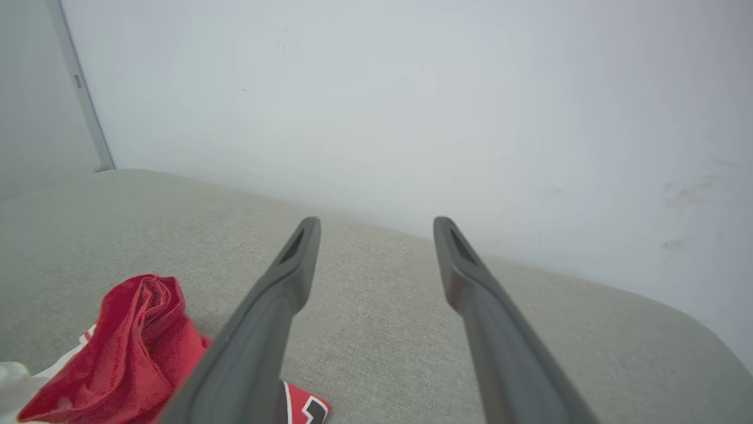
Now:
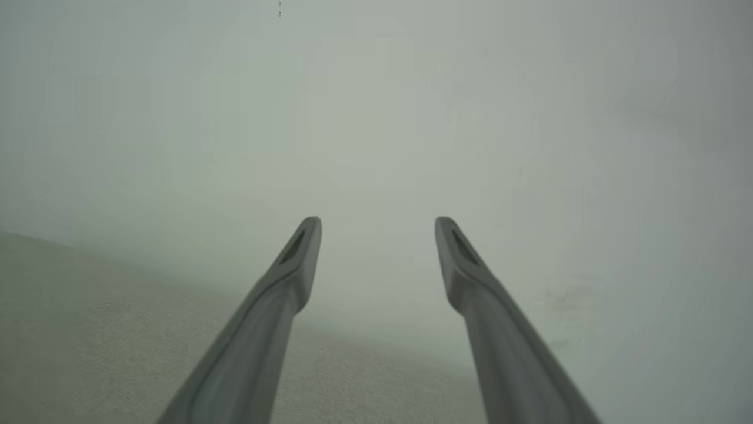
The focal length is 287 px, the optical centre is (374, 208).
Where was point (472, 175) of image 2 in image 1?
[576, 45]
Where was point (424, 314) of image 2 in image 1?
[511, 216]
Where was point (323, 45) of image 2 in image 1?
out of view
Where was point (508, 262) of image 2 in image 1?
[618, 152]
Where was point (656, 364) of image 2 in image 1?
out of view
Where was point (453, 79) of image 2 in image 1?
out of view
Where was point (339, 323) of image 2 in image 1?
[421, 229]
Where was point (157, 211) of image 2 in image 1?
[242, 137]
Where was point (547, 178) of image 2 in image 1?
[680, 36]
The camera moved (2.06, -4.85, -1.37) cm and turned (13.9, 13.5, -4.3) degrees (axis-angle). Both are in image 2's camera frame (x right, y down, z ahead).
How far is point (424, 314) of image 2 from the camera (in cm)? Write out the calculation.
In image 1: (511, 216)
Lens distortion: small
With the camera's turn undone = (511, 216) rotated by (-13.9, -13.5, 4.3) degrees = (435, 292)
Parallax in y = 292 − 314 = -22 px
Pixels from centre = 292 − 208 = 84 px
Depth = (focal length × move down − pixels from centre × move ahead) ÷ parallax = (287 × (-4.85) − 84 × (-1.37)) ÷ (-22) = (-1391.95 − (-115.08)) ÷ (-22) = -1276.87 ÷ (-22) = 58.0 cm
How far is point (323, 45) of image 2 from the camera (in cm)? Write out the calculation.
In image 1: out of view, so can't triangulate
Depth ≈ 53.2 cm
